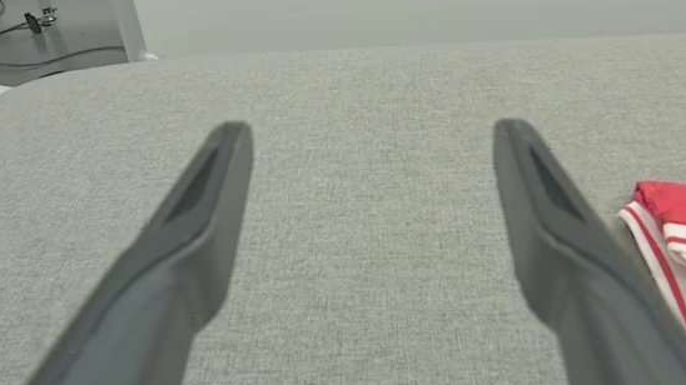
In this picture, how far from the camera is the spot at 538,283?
That's 85 mm.

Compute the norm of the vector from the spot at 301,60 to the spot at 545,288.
Around 406 mm.

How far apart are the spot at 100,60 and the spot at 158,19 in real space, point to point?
It's about 716 mm.

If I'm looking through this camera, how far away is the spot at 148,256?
Estimated at 78 mm.

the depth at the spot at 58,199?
Depth: 351 mm.

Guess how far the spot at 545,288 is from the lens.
I'd say 84 mm.

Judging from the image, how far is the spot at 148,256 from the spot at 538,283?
Around 51 mm.

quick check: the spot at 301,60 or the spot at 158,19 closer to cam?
The spot at 301,60 is nearer.

